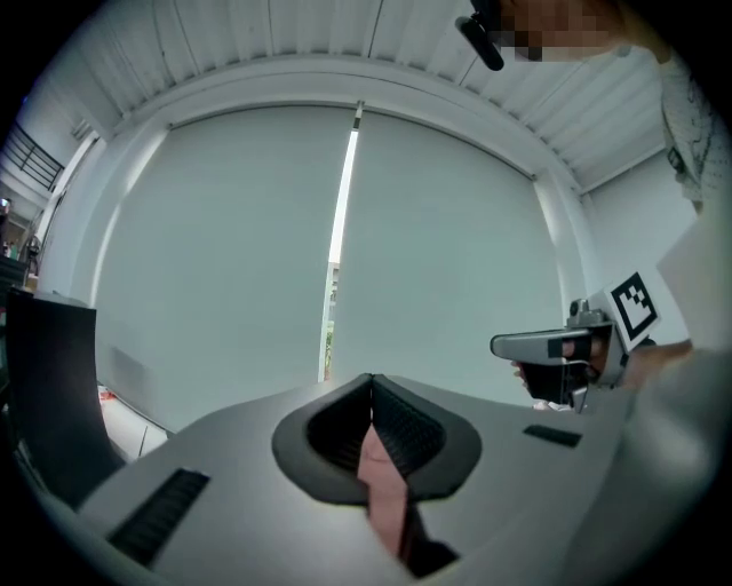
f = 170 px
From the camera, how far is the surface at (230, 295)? About 58.9 centimeters.
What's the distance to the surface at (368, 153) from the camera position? About 80.7 centimeters.
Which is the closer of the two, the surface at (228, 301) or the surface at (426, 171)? The surface at (228, 301).
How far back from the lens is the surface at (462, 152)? About 96.1 centimeters.
